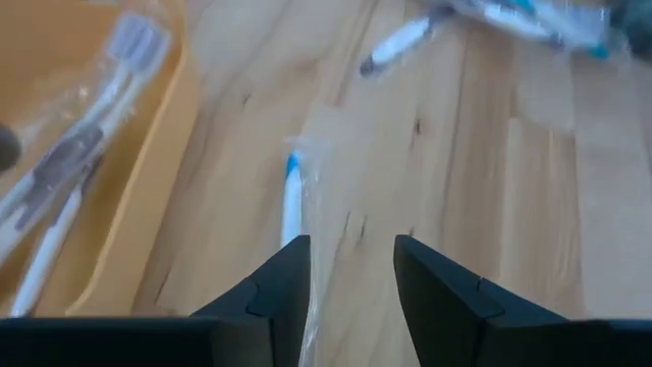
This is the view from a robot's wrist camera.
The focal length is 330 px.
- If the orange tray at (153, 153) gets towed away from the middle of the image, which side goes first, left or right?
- left
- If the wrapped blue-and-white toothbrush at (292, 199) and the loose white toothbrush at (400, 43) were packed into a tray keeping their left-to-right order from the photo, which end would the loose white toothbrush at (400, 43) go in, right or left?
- right
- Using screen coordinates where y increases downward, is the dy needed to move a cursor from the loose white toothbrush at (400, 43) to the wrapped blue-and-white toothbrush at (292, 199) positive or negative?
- positive
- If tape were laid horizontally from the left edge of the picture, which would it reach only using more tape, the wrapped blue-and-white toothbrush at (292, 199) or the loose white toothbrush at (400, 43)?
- the loose white toothbrush
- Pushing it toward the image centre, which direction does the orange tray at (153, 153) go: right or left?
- right
